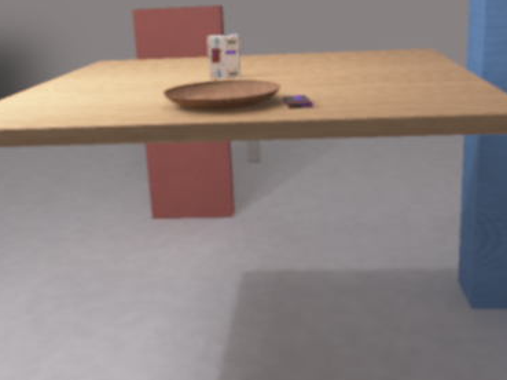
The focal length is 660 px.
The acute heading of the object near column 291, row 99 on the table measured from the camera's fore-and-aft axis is 4 degrees.
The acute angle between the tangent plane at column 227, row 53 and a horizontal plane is 90 degrees.
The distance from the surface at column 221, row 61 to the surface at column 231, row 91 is 0.22 metres.
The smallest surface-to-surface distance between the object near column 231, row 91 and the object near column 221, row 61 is 0.19 metres.
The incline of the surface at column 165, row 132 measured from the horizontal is 90 degrees.
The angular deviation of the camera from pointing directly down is 72 degrees.
